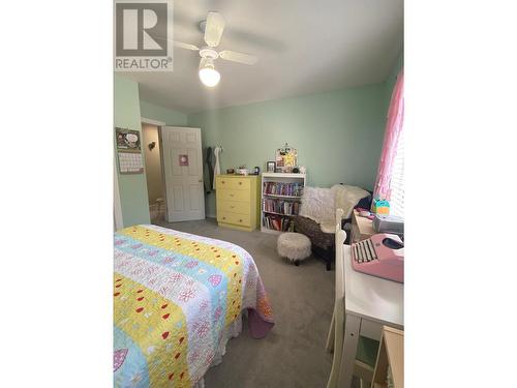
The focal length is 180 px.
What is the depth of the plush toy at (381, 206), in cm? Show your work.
Edge pixels: (373, 207), (389, 207)
Physical size ~ 15.8 cm
Size in the image = 389 - 373 = 16 px
Distance from the camera = focal length * physical size / size in the image = 180 * 15.8 / 16 = 177.8 cm
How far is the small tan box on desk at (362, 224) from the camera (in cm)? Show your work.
Edge pixels: (354, 209), (354, 242)
Physical size ~ 31.5 cm
Size in the image = 242 - 209 = 33 px
Distance from the camera = focal length * physical size / size in the image = 180 * 31.5 / 33 = 171.8 cm
